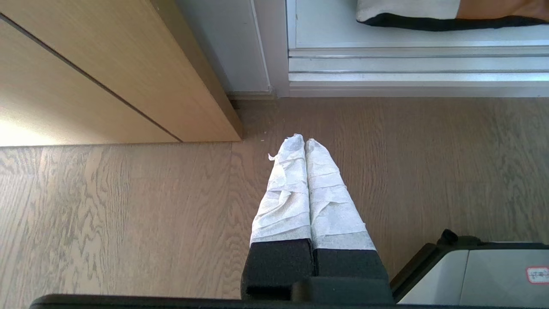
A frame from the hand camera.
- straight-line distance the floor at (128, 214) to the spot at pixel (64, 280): 220mm
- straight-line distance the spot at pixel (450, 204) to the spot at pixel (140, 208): 779mm
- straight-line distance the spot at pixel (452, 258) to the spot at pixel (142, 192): 688mm
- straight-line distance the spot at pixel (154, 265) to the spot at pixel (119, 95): 434mm
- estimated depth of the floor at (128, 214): 717mm
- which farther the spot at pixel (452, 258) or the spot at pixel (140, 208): The spot at pixel (140, 208)
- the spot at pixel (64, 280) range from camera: 695mm
